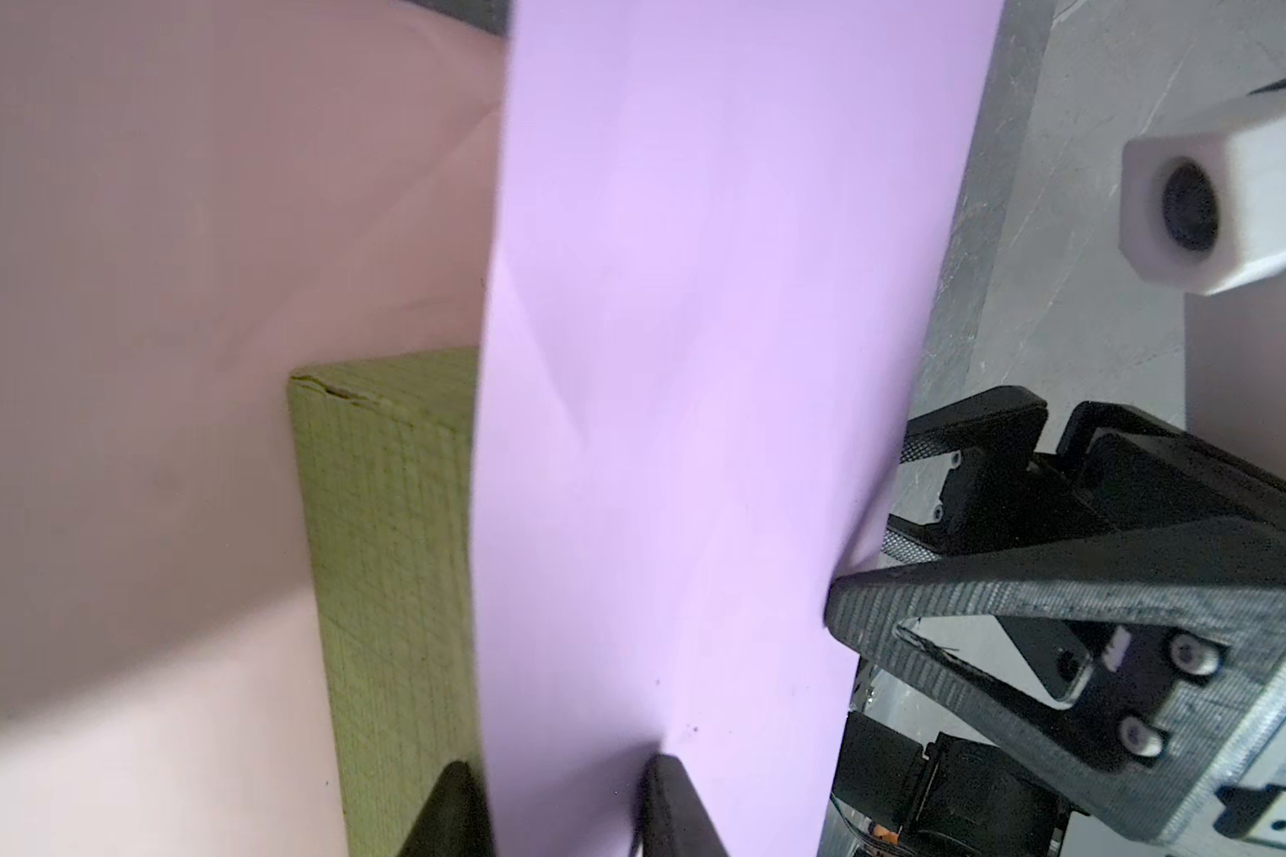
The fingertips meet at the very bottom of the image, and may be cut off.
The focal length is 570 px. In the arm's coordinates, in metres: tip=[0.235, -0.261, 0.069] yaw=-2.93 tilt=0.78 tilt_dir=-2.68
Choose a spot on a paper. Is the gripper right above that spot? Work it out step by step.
Paper: at (734, 141)
Spot straight below the gripper: (557, 802)
Error right in the picture: about -0.001 m
Error up in the picture: about 0.088 m
Picture right, in the arm's axes = (cos(yaw), sin(yaw)) = (cos(-2.93), sin(-2.93)) = (-0.978, -0.210)
Picture up, in the arm's axes = (-sin(yaw), cos(yaw)) = (0.210, -0.978)
Move = error right * picture right + error up * picture up = -0.001 * (-0.978, -0.210) + 0.088 * (0.210, -0.978) = (0.019, -0.086) m
Target = tip + move = (0.235, -0.261) + (0.019, -0.086) = (0.254, -0.347) m
Distance to move = sqrt(0.019^2 + (-0.086)^2) = 0.088 m
Lined up (within 0.02 m)? 0.088 >= 0.02, so no
